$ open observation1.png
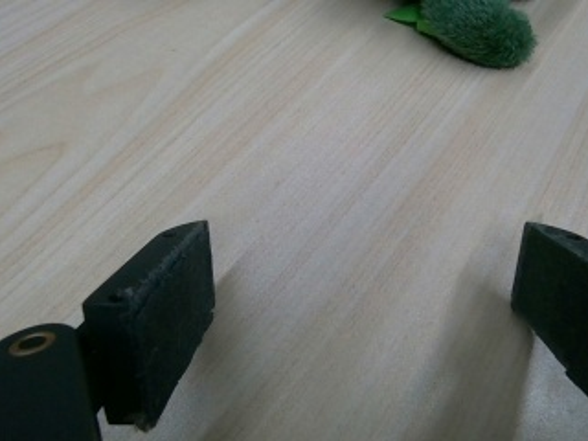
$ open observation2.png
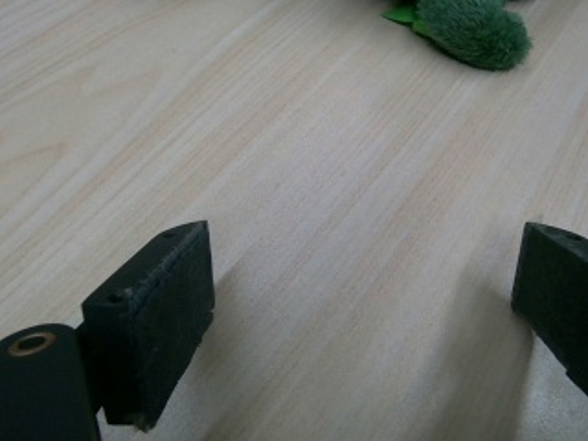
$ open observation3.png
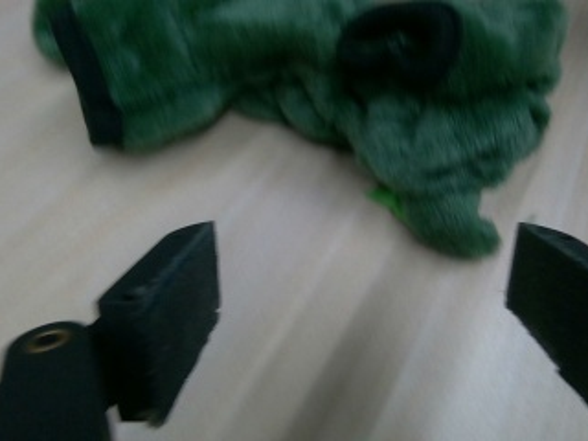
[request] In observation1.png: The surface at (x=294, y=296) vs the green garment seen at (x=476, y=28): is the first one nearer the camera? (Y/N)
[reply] Y
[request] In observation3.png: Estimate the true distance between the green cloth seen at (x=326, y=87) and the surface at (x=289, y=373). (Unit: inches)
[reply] 4.3 in or so.
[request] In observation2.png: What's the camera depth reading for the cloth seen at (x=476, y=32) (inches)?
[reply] I'd say 5.1 in.
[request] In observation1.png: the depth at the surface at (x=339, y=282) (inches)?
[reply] About 4.2 in from the camera.
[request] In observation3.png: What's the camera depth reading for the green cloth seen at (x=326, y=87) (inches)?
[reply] 6.3 in from the camera.
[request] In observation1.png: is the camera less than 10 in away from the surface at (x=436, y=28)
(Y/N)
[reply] Y
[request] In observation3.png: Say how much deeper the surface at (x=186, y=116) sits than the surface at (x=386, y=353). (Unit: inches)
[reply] Estimated 1.1 in.
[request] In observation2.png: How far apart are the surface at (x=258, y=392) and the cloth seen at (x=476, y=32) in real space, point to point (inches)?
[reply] Just about 5.2 in.
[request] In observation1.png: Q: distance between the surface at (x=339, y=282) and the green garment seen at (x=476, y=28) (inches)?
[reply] My estimate is 3.9 in.
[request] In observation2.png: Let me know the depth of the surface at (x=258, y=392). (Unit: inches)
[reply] I'd estimate 3.8 in.
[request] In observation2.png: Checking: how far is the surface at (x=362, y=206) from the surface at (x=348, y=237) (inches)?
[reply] Approximately 0.4 in.
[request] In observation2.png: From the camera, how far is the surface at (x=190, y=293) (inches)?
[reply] The camera is 3.2 in from the surface at (x=190, y=293).
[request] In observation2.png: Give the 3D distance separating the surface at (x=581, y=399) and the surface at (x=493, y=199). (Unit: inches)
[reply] About 2.2 in apart.
